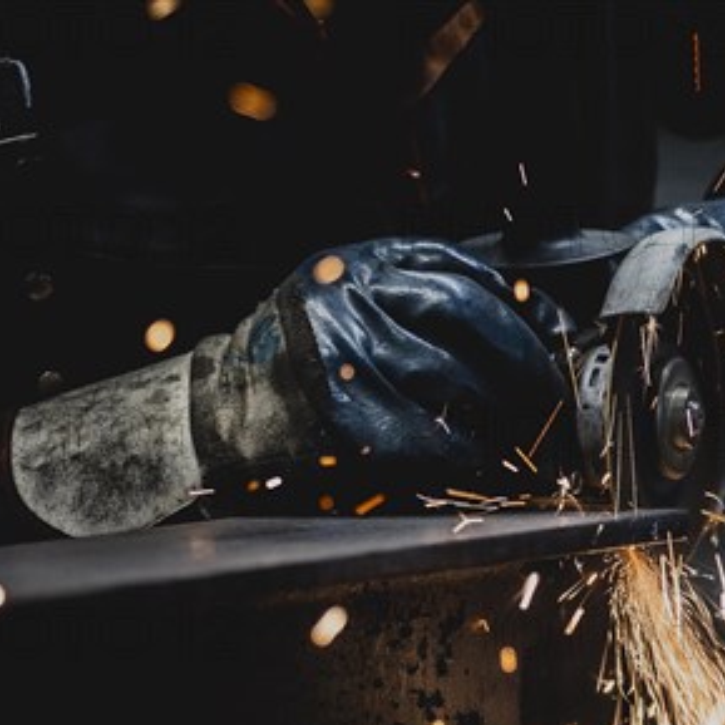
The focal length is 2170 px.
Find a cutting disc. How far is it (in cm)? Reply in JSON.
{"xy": [681, 382], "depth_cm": 103.0}
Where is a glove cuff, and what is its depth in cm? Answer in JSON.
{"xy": [109, 452], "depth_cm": 100.9}
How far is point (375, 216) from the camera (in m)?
1.261
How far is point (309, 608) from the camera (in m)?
0.910
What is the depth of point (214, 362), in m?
1.019
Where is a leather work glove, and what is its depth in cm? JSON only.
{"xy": [317, 400], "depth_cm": 97.8}
